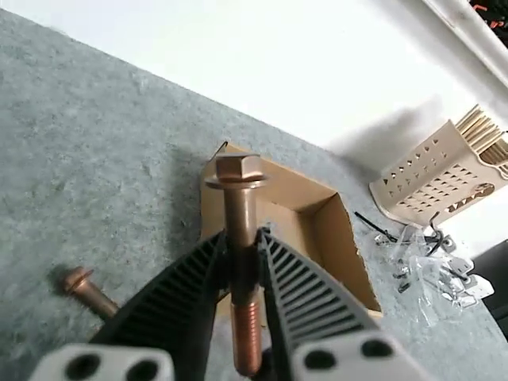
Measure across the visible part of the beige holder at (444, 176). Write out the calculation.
Physical size ≈ 12.3 cm
Opposite edges: (423, 141), (462, 209)
Size in the image = √((462 − 423)² + (209 − 141)²) = 78 px
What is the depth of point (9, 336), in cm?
18.8
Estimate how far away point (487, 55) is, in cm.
48.7
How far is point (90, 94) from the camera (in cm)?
34.3
